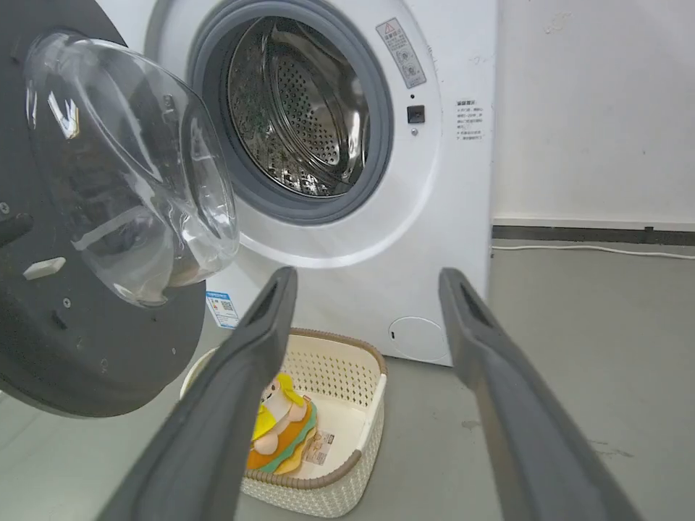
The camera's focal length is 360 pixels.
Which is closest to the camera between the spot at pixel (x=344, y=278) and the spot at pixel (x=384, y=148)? spot at pixel (x=384, y=148)
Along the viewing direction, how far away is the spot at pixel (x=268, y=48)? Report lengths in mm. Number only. 685
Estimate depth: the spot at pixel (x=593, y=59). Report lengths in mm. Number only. 741
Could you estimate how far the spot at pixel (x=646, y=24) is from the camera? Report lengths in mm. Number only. 673
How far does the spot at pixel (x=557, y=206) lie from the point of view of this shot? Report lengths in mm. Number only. 936
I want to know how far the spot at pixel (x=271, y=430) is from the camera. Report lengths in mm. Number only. 534
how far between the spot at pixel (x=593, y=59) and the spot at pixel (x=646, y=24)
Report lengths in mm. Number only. 109
